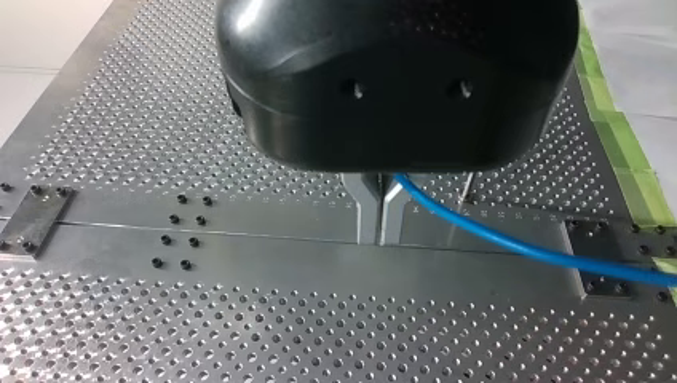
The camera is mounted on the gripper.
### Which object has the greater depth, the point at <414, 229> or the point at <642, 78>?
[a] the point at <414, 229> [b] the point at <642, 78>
[b] the point at <642, 78>

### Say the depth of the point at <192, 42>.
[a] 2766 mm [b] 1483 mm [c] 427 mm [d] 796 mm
[d] 796 mm

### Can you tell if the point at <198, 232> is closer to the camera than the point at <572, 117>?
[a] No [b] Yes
[b] Yes

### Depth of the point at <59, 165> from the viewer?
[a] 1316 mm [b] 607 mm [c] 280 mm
[b] 607 mm

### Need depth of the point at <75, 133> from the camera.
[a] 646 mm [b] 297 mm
[a] 646 mm

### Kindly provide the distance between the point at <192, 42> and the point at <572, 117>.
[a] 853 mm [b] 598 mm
[b] 598 mm

